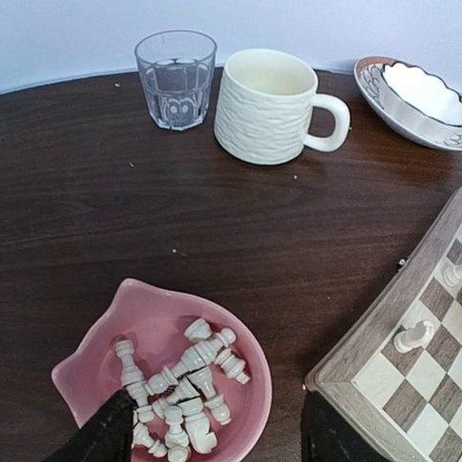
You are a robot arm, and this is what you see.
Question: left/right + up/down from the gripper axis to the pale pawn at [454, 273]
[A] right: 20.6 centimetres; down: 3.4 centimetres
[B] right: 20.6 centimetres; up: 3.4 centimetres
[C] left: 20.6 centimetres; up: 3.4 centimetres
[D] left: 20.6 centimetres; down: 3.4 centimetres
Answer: [A] right: 20.6 centimetres; down: 3.4 centimetres

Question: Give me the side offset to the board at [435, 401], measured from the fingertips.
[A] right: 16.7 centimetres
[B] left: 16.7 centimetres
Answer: [A] right: 16.7 centimetres

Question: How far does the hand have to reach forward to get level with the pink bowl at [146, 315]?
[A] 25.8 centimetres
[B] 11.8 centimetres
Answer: [B] 11.8 centimetres

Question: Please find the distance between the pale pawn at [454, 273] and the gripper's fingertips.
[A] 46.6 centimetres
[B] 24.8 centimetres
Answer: [B] 24.8 centimetres

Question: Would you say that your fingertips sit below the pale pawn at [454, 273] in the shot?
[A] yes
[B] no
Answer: [A] yes

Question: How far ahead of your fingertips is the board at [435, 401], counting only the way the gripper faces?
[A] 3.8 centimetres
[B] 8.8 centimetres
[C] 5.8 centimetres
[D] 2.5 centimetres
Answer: [C] 5.8 centimetres

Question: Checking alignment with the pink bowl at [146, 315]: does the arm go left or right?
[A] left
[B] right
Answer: [A] left

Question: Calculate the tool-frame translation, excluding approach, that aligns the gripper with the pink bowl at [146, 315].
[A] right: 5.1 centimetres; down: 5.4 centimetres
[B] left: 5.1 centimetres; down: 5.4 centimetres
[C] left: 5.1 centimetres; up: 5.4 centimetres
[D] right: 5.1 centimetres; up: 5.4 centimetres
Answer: [B] left: 5.1 centimetres; down: 5.4 centimetres

